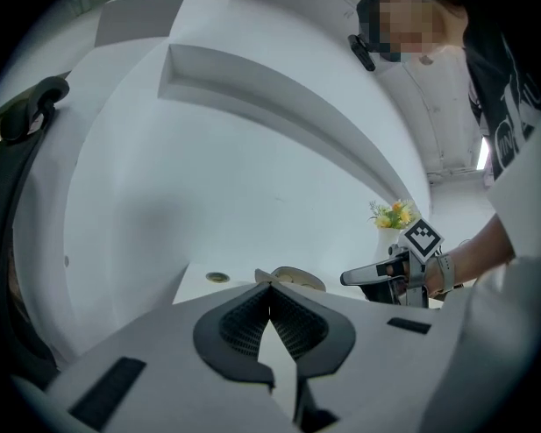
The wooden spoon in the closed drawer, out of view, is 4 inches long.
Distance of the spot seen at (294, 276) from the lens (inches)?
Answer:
13.5 inches
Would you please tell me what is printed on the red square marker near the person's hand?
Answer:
The square marker near the person's hand is black and white rather than red, and it has a blocky pattern on it.
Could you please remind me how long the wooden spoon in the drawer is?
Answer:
4 inches
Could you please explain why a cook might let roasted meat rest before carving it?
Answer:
Resting helps the meat hold on to more of its juices when it is cut.
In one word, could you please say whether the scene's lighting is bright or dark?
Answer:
Bright
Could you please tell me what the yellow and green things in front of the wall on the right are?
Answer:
Flowers with leaves
